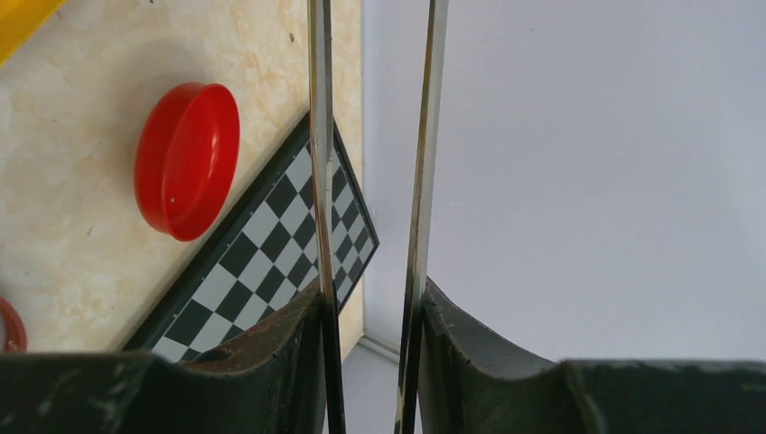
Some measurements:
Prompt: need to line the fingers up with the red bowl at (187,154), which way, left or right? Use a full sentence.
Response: Compared with the jaws, the red bowl at (187,154) is off to the left.

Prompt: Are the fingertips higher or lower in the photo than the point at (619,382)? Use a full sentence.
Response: The fingertips are higher in the photo.

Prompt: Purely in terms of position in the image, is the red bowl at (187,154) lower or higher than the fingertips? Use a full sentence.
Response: The red bowl at (187,154) is higher in the image.

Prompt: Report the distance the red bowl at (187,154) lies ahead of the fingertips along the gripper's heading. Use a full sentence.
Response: The along-axis distance from the fingertips to the red bowl at (187,154) works out to 15cm.

